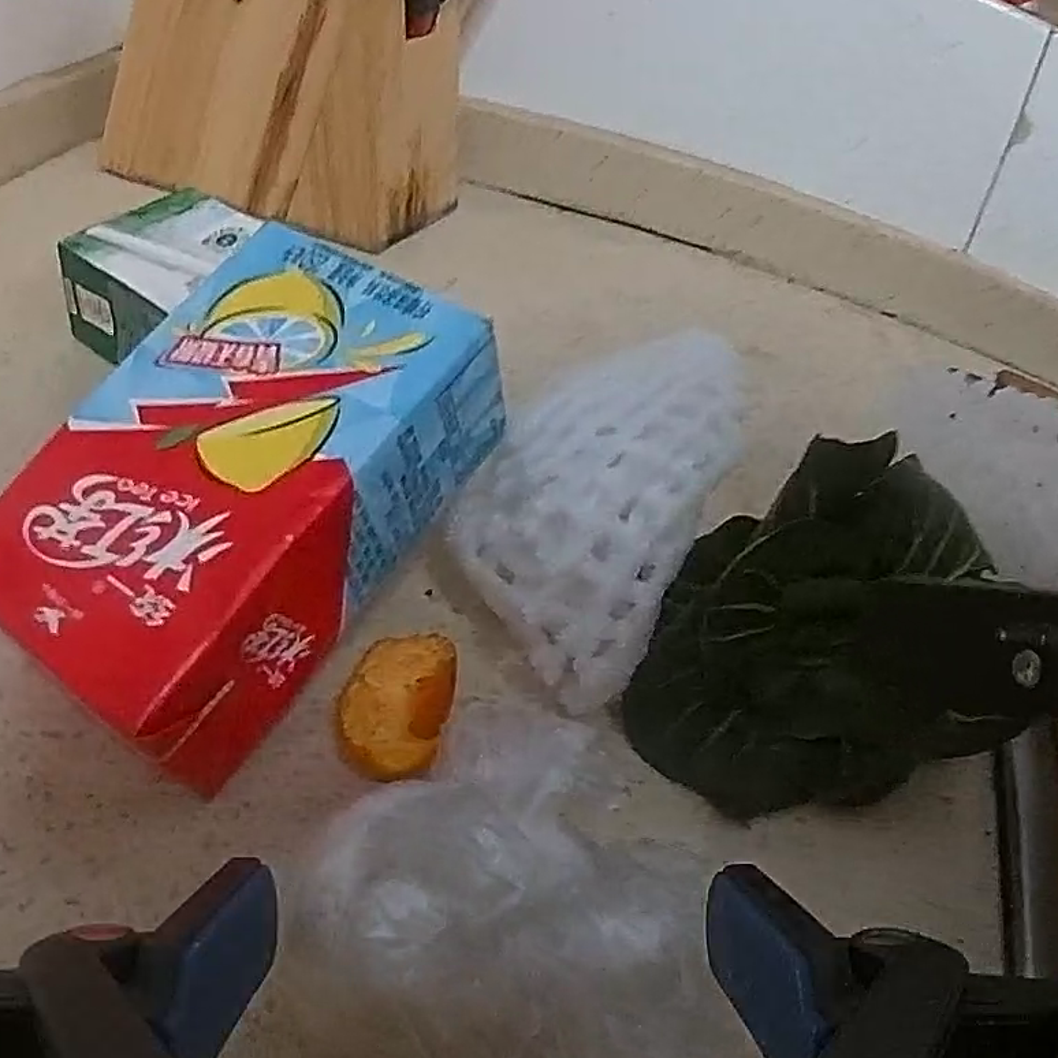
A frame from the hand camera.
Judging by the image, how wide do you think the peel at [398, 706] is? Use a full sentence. The true width of the peel at [398, 706] is 2.5 cm.
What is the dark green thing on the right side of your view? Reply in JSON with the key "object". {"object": "leafy vegetable"}
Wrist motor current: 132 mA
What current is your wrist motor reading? It reads 132 mA.
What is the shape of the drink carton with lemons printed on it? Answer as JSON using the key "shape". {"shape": "rectangular box"}
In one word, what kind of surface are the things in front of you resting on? Countertop
